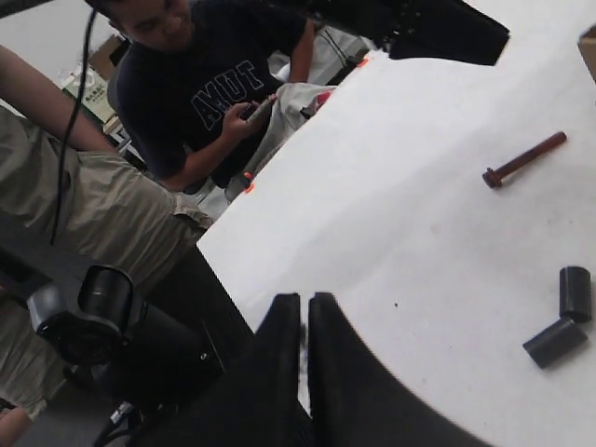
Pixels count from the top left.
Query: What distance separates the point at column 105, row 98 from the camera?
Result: 2733 millimeters.
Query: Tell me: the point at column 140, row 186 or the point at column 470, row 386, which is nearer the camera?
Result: The point at column 470, row 386.
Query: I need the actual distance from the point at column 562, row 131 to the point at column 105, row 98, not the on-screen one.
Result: 2781 millimeters.
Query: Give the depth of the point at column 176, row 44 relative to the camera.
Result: 1107 millimeters.
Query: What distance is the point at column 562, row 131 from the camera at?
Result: 393 millimeters.
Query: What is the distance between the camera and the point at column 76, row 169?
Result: 763 millimeters.
